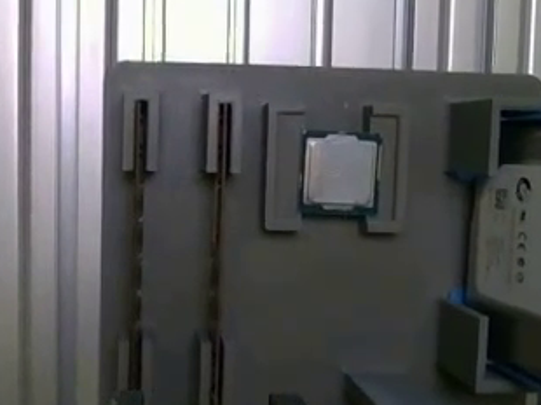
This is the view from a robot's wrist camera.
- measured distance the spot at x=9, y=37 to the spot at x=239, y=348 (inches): 7.0
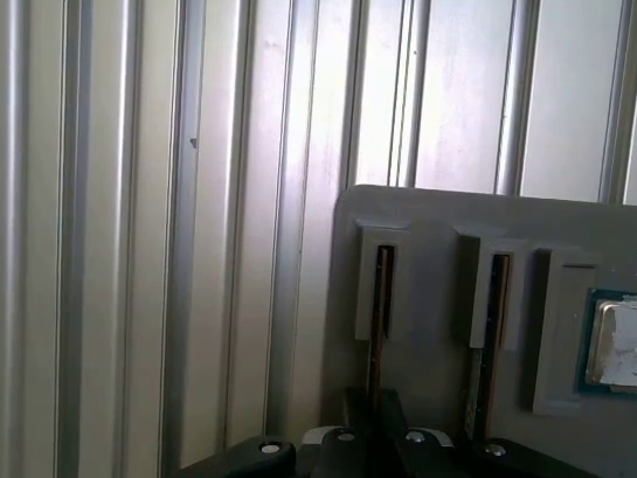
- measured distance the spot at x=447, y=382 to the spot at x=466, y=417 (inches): 0.5
